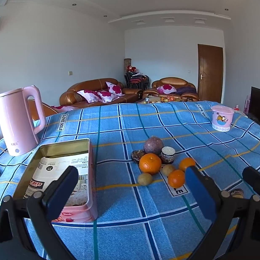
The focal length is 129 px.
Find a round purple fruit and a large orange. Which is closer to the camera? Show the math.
Round purple fruit: at (153, 145), depth ~ 29.3 cm
Large orange: at (150, 163), depth ~ 24.6 cm
Comparison: 24.6 < 29.3
Answer: large orange
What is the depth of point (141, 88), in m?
3.900
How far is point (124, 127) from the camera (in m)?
0.450
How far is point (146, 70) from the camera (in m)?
4.179
